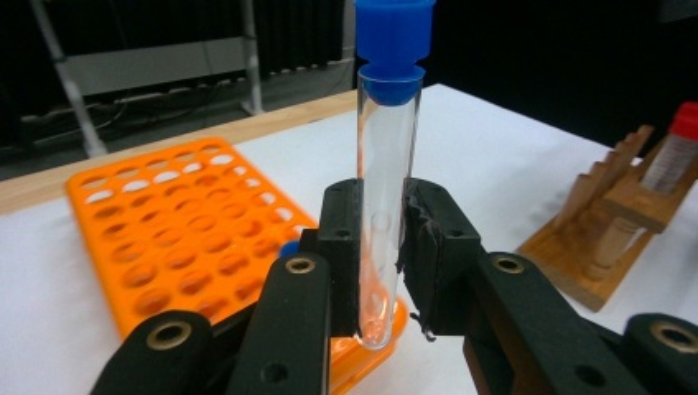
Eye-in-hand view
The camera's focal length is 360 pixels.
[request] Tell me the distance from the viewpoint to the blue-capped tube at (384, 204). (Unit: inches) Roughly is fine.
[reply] 3in
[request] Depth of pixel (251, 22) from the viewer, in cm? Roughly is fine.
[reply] 162cm
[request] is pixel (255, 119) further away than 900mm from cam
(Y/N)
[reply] N
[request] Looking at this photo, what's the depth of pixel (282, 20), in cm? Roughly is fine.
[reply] 222cm
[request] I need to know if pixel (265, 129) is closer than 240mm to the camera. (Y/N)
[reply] N
